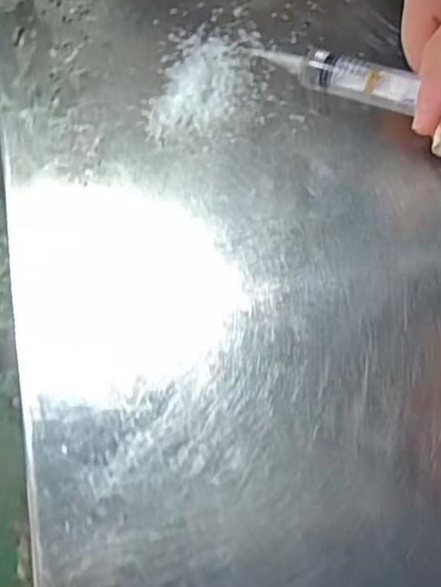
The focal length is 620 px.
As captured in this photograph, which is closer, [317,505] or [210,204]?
[317,505]

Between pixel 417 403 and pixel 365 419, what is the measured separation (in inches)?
0.95

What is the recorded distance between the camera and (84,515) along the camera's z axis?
291mm

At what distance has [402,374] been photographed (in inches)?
11.09

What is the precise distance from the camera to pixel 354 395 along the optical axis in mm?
282

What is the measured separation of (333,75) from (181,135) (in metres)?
0.095

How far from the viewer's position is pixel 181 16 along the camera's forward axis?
341 mm

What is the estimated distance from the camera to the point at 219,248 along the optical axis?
306mm

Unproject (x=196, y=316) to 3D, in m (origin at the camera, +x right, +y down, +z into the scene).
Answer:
(-0.011, 0.010, 0.302)

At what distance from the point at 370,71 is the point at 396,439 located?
159mm

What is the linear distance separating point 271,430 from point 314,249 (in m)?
0.087

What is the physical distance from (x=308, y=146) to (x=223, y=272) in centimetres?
7.9

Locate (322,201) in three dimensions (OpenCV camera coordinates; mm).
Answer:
(51, -46, 304)

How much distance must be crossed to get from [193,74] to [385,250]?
141 millimetres

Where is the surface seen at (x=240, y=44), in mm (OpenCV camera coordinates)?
(11, -137, 330)

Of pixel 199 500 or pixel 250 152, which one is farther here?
pixel 250 152

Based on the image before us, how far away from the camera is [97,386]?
11.92 inches

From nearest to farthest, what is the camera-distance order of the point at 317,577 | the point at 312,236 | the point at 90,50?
the point at 317,577
the point at 312,236
the point at 90,50

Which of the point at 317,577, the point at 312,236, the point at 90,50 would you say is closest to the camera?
the point at 317,577

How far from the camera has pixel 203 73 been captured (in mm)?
327

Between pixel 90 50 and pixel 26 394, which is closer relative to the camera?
pixel 26 394

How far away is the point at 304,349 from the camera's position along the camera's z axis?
0.290 meters

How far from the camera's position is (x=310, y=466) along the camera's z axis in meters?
0.278
